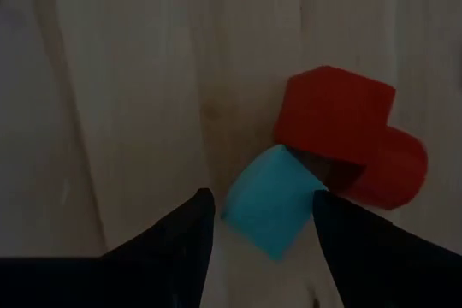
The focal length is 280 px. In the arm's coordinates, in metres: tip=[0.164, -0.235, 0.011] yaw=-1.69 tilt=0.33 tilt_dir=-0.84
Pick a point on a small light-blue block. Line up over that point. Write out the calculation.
Small light-blue block: at (269, 199)
Where the gripper would land: (269, 205)
Offset right in the picture: about -0.002 m
Offset up in the picture: about 0.004 m
Picture right, in the arm's axes = (cos(yaw), sin(yaw)) = (cos(-1.69), sin(-1.69)) = (-0.119, -0.993)
Picture up, in the arm's axes = (-sin(yaw), cos(yaw)) = (0.993, -0.119)
Move = offset right * picture right + offset up * picture up = -0.002 * (-0.119, -0.993) + 0.004 * (0.993, -0.119) = (0.004, 0.002) m
Target = tip + move = (0.164, -0.235) + (0.004, 0.002) = (0.168, -0.233) m
Distance to move = sqrt(0.004^2 + 0.002^2) = 0.004 m
Lined up to begin with (within 0.02 m)? 0.004 < 0.02, so yes
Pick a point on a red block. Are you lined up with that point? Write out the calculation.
Red block: at (335, 114)
Where the gripper would land: (269, 205)
Offset right in the picture: about 0.020 m
Offset up in the picture: about 0.035 m
Picture right, in the arm's axes = (cos(yaw), sin(yaw)) = (cos(-1.69), sin(-1.69)) = (-0.119, -0.993)
Picture up, in the arm's axes = (-sin(yaw), cos(yaw)) = (0.993, -0.119)
Move = offset right * picture right + offset up * picture up = 0.020 * (-0.119, -0.993) + 0.035 * (0.993, -0.119) = (0.032, -0.024) m
Target = tip + move = (0.164, -0.235) + (0.032, -0.024) = (0.196, -0.259) m
Distance to move = sqrt(0.032^2 + (-0.024)^2) = 0.040 m
Lined up (within 0.02 m)? 0.040 >= 0.02, so no
